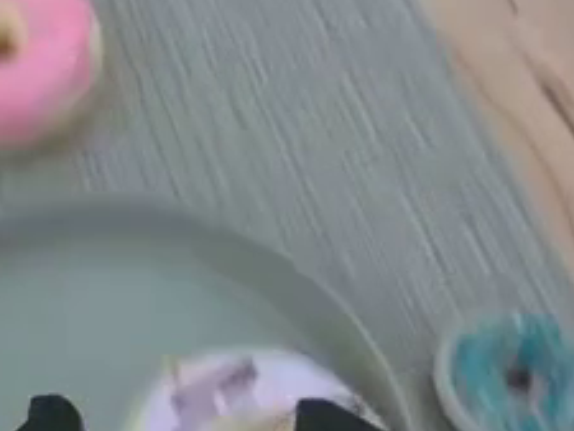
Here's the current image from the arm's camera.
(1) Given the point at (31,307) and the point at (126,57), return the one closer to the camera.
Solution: In the depth comparison of the point at (31,307) and the point at (126,57), the closer one is the point at (31,307).
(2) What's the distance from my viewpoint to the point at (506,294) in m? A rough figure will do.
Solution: The point at (506,294) lies at roughly 0.31 m from the camera.
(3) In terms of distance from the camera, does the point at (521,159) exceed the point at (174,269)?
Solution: yes
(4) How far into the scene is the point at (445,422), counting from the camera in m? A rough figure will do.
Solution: The point at (445,422) is at a depth of 0.28 m.
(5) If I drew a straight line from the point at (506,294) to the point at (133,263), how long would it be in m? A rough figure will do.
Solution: Measured in 3D, the distance from the point at (506,294) to the point at (133,263) is 0.13 m.
